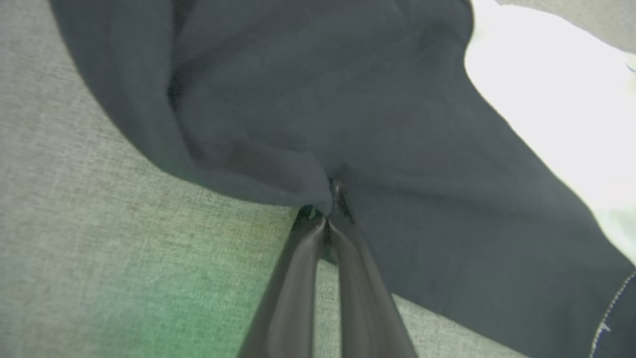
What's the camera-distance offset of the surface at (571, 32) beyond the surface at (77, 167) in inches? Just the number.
1.8
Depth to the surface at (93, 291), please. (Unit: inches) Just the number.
3.2
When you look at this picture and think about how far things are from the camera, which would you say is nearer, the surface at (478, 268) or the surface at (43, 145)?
surface at (43, 145)
